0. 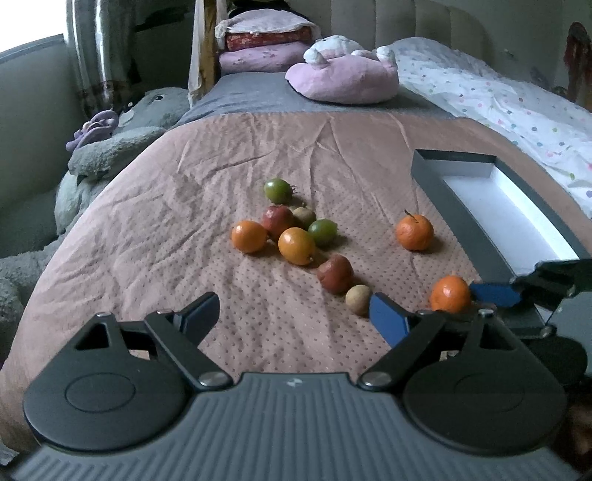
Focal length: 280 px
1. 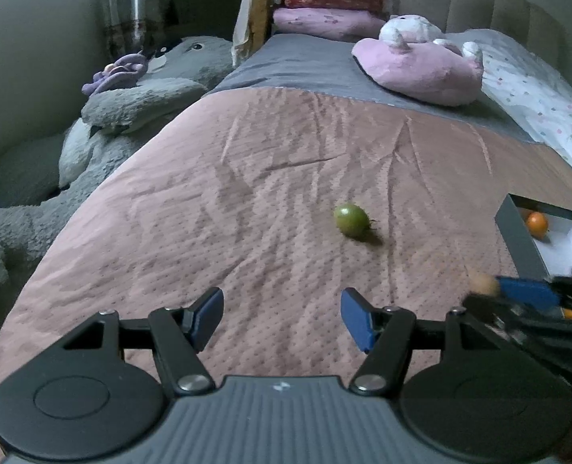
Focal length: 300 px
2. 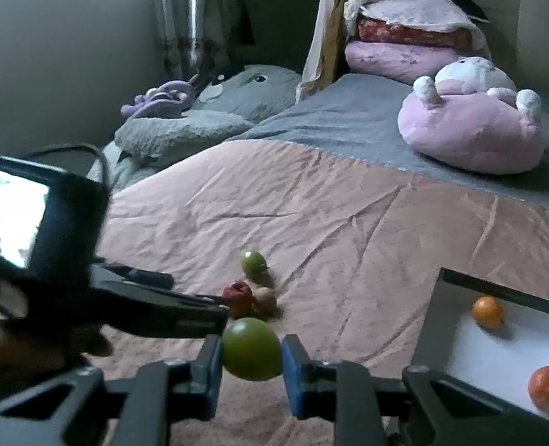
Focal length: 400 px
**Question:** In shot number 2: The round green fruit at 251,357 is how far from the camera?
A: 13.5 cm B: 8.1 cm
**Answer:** A

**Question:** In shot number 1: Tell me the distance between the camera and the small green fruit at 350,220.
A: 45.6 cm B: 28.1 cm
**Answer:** B

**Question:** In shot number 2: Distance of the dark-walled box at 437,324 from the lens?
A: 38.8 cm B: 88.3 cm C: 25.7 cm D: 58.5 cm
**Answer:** A

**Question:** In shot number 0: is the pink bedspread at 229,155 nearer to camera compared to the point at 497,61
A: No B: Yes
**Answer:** B

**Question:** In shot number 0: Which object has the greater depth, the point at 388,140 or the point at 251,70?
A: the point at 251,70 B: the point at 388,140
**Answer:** A

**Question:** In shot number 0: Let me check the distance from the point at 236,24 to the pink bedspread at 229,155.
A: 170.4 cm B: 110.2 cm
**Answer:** B

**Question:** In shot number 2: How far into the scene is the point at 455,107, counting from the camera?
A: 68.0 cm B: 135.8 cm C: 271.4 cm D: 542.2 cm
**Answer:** A

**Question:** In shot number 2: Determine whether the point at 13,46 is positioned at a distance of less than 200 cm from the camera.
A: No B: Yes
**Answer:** B

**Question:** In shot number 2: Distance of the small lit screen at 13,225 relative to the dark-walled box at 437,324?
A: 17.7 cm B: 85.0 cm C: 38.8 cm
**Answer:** C

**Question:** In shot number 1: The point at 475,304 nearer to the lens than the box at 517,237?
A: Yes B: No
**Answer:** A

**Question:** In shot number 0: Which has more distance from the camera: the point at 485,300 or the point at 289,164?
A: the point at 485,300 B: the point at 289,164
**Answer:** B

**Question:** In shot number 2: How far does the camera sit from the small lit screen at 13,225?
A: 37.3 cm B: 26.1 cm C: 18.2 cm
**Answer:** C

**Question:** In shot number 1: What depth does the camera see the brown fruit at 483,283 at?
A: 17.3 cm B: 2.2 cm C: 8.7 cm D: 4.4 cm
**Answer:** A

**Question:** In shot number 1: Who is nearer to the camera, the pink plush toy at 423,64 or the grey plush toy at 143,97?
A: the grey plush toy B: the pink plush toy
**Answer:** B

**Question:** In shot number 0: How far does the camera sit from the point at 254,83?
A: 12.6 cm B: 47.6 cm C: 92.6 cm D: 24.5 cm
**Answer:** C

